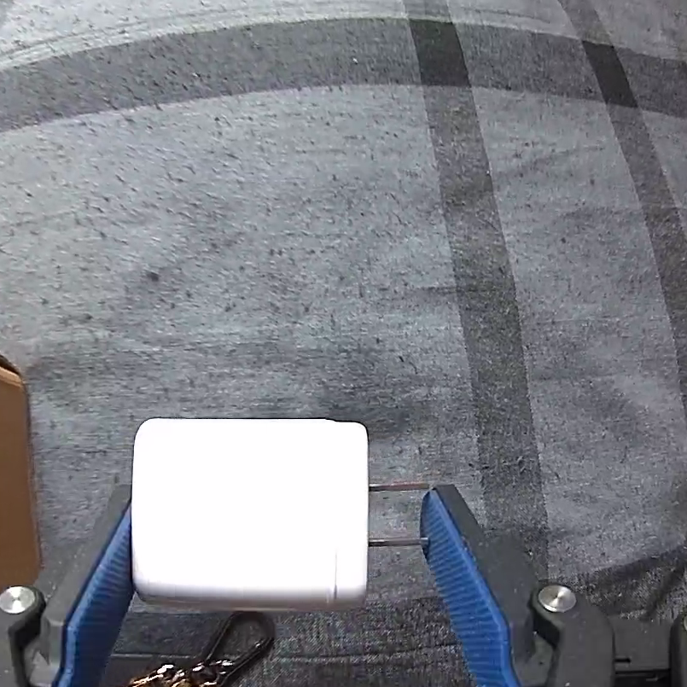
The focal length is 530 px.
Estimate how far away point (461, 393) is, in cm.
20.9
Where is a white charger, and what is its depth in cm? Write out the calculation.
Position in the image: (247, 515)
Edges: (131, 514), (367, 514)
Size in the image = 367 - 131 = 236 px
Actual size ≈ 4.7 cm
Distance = focal length · actual size / size in the image = 530 · 4.7 / 236 = 10.6 cm
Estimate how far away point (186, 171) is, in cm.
23.7
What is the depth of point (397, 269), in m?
0.223
